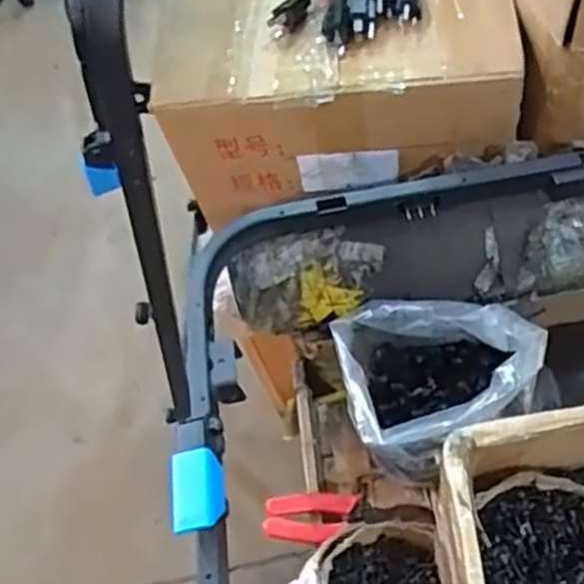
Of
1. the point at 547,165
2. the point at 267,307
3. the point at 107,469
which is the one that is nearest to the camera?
the point at 547,165

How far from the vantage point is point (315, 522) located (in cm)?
75.3

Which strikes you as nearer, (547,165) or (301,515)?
(547,165)

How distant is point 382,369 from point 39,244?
1297 millimetres

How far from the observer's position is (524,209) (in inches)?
25.71

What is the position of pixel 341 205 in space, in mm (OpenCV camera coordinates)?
(45, -76, 655)

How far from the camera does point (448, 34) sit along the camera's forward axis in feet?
2.218

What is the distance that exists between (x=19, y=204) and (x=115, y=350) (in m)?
0.478

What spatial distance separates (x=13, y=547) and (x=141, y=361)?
44.4cm

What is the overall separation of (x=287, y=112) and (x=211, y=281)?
171 mm

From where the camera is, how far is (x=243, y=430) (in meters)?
1.473

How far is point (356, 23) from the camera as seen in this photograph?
26.89 inches

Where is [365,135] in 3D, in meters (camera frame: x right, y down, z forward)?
(0.071, -0.151, 0.712)

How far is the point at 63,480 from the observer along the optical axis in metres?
1.696

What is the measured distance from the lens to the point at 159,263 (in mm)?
868

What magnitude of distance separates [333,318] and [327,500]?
0.613ft

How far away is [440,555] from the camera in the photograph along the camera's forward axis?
27.59 inches

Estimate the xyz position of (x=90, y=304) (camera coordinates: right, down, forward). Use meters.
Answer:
(-0.446, 0.026, 1.786)

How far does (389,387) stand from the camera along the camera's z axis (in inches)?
30.07

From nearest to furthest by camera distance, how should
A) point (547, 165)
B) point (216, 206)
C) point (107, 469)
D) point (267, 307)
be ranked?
point (547, 165), point (267, 307), point (216, 206), point (107, 469)

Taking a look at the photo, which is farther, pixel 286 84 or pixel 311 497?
pixel 311 497

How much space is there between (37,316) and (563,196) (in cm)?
140.5

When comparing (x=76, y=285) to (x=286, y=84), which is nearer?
(x=286, y=84)
